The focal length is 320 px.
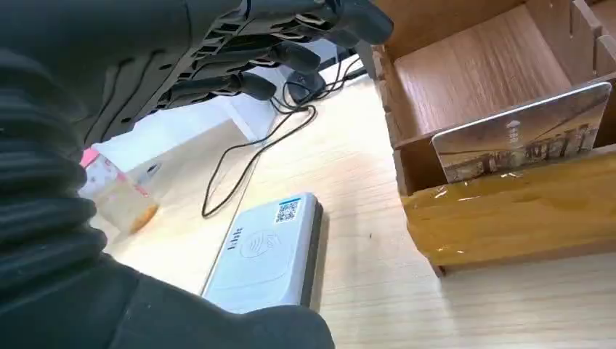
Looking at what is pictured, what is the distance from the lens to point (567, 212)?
12.3cm

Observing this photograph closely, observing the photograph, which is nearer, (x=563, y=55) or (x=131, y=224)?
(x=563, y=55)

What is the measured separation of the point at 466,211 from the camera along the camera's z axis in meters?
0.13

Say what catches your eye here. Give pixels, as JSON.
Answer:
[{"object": "flat white card sensor", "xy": [265, 251]}]

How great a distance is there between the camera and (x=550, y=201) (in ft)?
0.40

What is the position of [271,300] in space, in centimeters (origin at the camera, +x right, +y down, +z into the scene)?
(-2.2, 7.6, 19.2)

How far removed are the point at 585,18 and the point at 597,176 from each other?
0.07 m

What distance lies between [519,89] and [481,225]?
0.09 m

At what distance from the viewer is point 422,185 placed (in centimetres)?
16.0

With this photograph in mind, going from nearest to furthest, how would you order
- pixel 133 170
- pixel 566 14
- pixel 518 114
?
pixel 518 114
pixel 566 14
pixel 133 170

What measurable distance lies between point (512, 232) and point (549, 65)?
0.346ft

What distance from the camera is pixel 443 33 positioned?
0.719ft

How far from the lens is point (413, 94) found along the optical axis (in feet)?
0.69

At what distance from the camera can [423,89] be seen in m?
0.21

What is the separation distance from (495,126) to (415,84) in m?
0.11

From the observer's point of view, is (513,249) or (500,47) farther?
(500,47)

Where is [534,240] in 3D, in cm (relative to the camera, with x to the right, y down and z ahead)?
(9.9, 2.8, 13.6)

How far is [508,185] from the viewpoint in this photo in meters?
0.12
